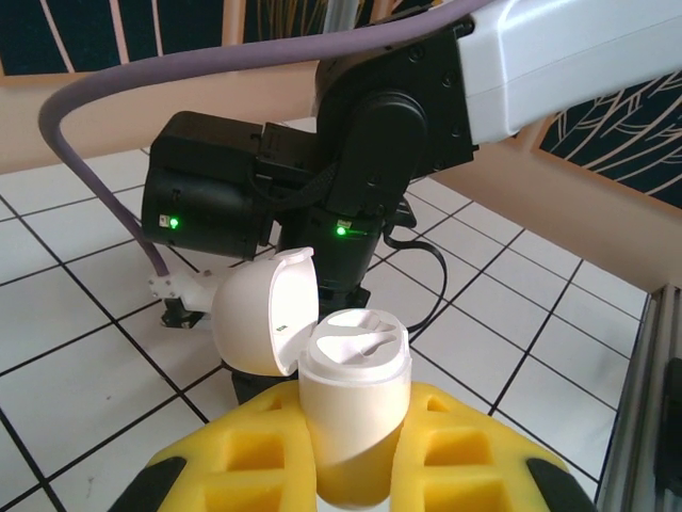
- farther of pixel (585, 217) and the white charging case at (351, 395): pixel (585, 217)
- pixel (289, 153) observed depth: 210 mm
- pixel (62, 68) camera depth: 518 mm
